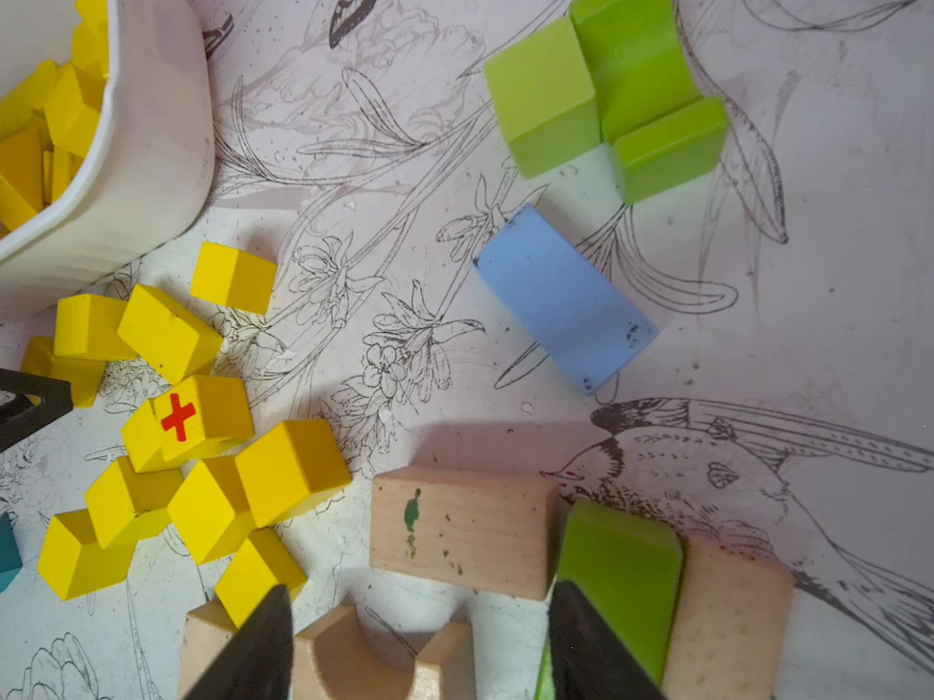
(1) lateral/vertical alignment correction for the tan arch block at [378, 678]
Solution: You'd go 1.6 cm to the left and 9.0 cm down.
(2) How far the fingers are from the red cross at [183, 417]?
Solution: The gap is 15.2 cm.
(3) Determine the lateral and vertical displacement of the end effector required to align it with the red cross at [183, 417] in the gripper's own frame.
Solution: The alignment correction needed for the red cross at [183, 417] in gripper coordinates is 10.6 cm to the left and 2.6 cm down.
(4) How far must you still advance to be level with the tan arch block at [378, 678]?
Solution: Roughly 3.9 cm ahead of the tips.
